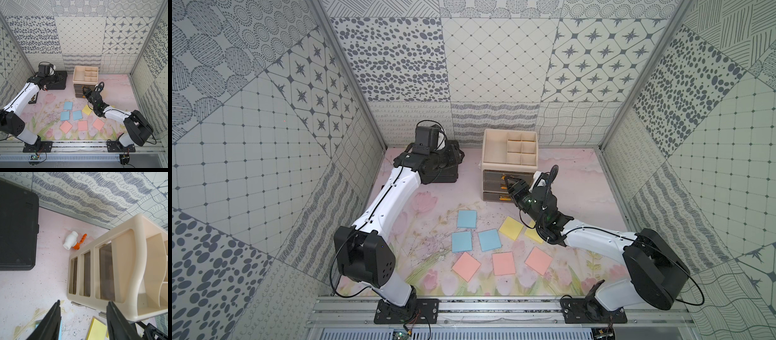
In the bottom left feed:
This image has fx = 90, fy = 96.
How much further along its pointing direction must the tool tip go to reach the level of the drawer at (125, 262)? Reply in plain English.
Looking down the gripper's axis, the fingertips are behind the drawer at (125, 262) by 79 mm.
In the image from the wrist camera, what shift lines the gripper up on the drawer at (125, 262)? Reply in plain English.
To face the drawer at (125, 262) head-on, the hand should translate 73 mm right and 1 mm up.
